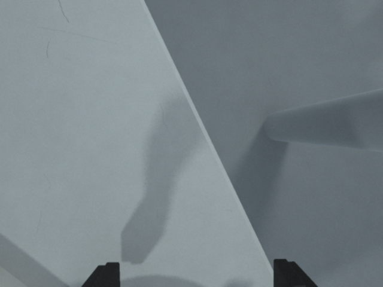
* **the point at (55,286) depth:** 146 millimetres.
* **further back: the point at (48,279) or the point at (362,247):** The point at (362,247).
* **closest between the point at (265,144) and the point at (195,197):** The point at (195,197).
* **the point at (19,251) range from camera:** 145 millimetres.
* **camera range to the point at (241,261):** 147 millimetres.
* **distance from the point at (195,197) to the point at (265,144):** 797 millimetres.
